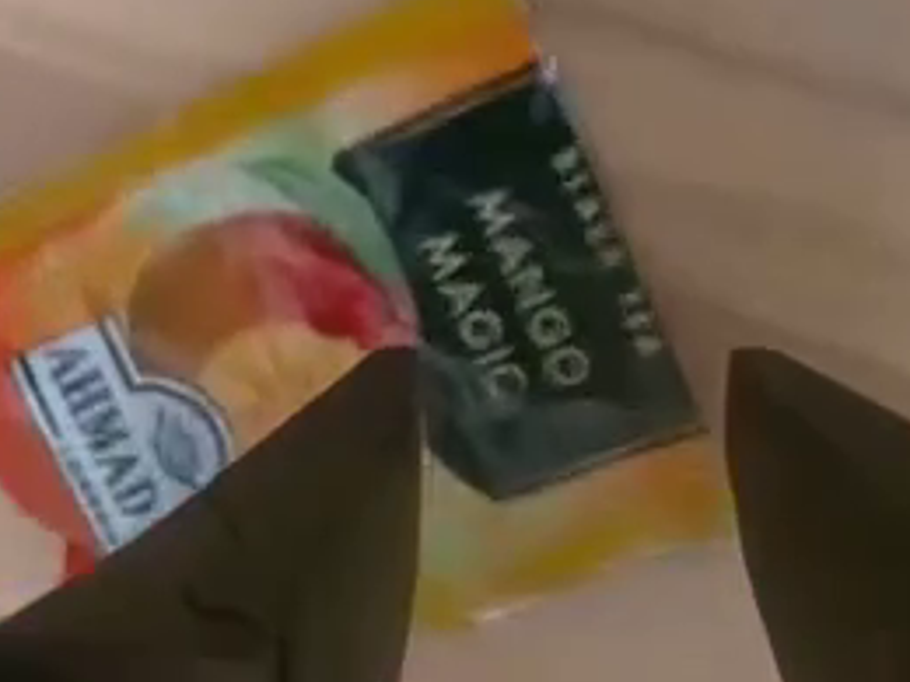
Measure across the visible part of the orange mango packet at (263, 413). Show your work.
True size ≈ 7.1 cm
Edge pixels: (44, 524), (617, 237)
Size in the image = √((617 − 44)² + (524 − 237)²) = 641 px
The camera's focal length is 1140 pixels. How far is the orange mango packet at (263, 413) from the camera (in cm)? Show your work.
Distance = focal length × true size ÷ size in the image = 1140 × 7.1 ÷ 641 = 12.6 cm
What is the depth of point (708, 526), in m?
0.126
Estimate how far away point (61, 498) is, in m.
0.126
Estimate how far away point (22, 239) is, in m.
0.123
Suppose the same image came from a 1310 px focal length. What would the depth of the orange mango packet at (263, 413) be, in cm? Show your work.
Distance = focal length × true size ÷ size in the image = 1310 × 7.1 ÷ 641 = 14.5 cm
